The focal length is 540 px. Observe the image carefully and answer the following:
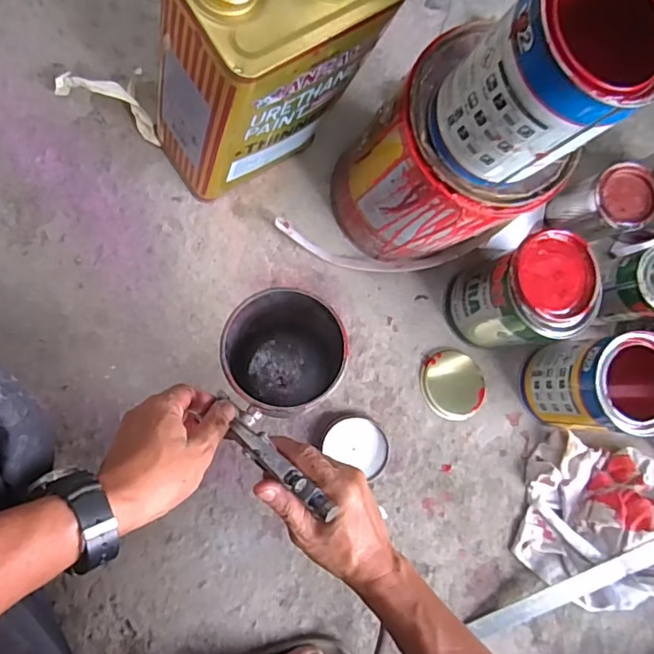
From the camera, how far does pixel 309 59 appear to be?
1.322 feet

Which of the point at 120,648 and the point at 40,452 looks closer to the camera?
the point at 40,452

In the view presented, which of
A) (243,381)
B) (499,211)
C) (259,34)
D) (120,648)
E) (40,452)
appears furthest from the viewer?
(120,648)

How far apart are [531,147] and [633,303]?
0.956 ft

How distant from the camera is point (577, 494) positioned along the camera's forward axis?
2.154 ft

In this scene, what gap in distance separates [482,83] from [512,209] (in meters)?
0.120

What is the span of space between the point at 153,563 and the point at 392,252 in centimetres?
43.6

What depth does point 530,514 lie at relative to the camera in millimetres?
649

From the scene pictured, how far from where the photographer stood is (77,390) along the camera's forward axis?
567 millimetres

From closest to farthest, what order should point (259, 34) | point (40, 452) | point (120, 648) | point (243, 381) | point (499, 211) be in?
point (40, 452) < point (259, 34) < point (243, 381) < point (499, 211) < point (120, 648)

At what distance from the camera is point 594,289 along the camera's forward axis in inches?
22.28

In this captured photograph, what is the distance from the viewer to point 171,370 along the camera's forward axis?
1.928 ft

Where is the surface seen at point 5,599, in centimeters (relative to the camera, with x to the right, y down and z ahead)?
(-17.1, 14.5, 26.4)

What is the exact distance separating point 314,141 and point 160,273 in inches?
9.23

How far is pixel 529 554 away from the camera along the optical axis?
646 mm

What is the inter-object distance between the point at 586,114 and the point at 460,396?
1.185ft

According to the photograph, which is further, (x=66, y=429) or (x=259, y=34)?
(x=66, y=429)

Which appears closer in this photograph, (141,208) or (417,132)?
(417,132)

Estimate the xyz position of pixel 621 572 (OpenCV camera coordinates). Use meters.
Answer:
(0.320, 0.271, 0.618)

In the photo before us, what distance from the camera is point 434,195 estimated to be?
1.554 feet

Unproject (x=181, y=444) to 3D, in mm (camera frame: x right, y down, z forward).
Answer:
(-102, 82, 364)

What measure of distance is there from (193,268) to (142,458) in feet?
0.982

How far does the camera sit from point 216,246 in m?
0.603
